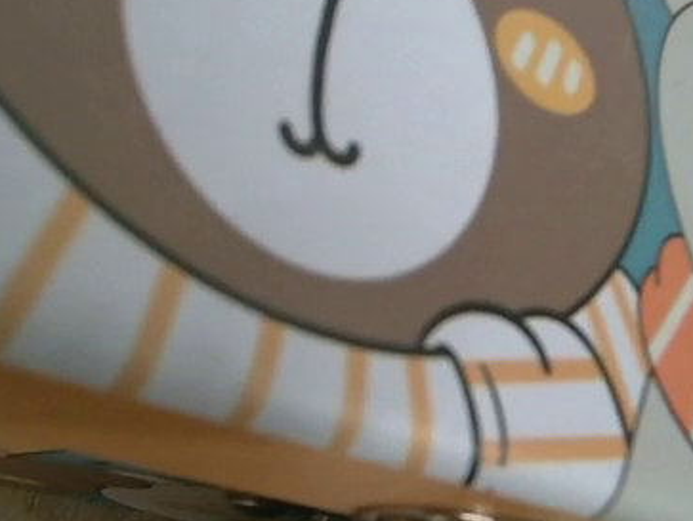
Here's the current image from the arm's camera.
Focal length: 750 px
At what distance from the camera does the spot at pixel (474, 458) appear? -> 0.036 m.
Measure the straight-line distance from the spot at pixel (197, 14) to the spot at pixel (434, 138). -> 0.014 m.
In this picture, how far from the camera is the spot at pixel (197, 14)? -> 0.036 m.
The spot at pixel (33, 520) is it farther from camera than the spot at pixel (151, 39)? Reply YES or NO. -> YES.
